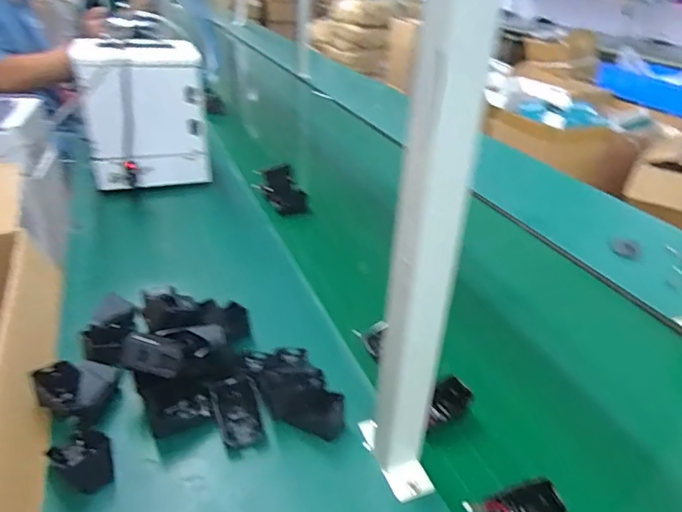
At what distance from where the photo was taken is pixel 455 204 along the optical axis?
39.3 centimetres

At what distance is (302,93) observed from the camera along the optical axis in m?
2.04

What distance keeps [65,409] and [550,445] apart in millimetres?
708

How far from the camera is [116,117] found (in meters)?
0.93

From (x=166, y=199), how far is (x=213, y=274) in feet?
0.59

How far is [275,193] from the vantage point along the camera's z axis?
40.99 inches

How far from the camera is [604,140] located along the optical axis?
211.1cm

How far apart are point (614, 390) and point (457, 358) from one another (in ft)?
0.84

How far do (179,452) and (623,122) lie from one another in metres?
2.44

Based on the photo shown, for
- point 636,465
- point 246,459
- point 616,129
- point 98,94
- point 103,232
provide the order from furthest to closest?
point 616,129 > point 103,232 > point 98,94 > point 636,465 > point 246,459

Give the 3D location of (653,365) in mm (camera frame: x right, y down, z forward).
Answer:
(504, 177, 776)

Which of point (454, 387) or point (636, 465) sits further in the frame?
point (636, 465)

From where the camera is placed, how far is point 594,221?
1094mm

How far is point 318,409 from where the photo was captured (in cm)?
55.8

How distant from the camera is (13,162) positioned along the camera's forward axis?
0.81 m

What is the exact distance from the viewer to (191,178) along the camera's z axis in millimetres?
1055

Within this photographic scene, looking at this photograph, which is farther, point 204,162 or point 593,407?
point 204,162

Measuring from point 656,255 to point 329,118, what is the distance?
1.30 meters

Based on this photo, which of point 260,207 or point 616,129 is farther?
point 616,129

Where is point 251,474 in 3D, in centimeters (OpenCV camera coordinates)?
(-8.8, 21.8, 51.5)

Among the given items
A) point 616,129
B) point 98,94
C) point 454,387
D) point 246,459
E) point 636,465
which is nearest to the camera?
point 246,459

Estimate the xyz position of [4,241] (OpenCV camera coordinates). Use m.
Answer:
(-0.441, -0.019, 0.705)

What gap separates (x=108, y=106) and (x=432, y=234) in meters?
0.73
